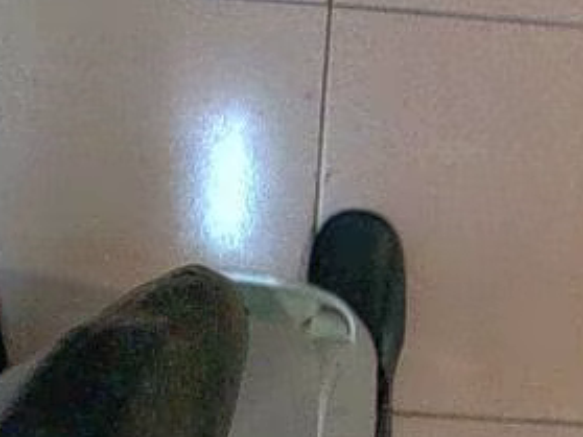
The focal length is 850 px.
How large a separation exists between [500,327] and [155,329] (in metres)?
0.553

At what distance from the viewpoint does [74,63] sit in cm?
63.8

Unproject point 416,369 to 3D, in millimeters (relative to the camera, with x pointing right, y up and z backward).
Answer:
(93, -112, -616)

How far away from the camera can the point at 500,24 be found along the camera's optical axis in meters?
0.598

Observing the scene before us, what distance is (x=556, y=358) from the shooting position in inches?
23.59

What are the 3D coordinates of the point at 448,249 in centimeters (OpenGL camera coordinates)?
(11.5, -2.3, -60.9)

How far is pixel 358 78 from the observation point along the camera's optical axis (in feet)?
2.013

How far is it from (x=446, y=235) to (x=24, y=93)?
31.8 cm

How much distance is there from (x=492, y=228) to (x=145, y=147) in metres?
0.257

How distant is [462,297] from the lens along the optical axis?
0.608m

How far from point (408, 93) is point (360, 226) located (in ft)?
0.338

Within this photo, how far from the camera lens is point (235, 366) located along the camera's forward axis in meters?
0.102

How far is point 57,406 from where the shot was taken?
7.3cm

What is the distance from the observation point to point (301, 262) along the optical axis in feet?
2.051

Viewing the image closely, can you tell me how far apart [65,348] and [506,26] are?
56.6 centimetres

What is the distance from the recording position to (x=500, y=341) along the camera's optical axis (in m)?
0.605

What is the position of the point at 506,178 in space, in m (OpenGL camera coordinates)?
(0.157, 0.029, -0.601)
